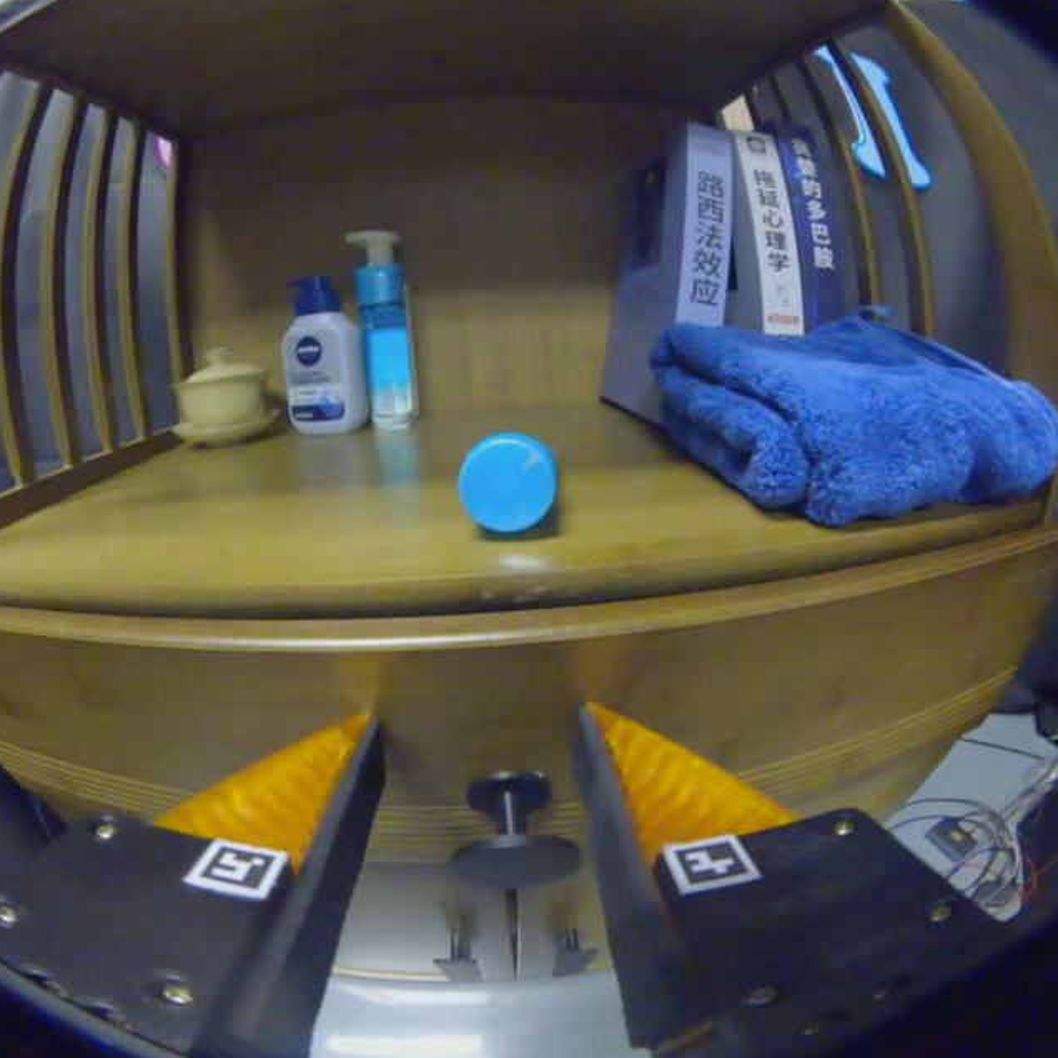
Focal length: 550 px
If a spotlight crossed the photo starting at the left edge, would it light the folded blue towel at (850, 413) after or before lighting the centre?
after

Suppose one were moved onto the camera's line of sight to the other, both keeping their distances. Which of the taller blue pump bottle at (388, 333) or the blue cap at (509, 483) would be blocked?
the taller blue pump bottle

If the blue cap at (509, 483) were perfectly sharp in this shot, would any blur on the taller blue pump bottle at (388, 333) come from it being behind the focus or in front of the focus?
behind the focus

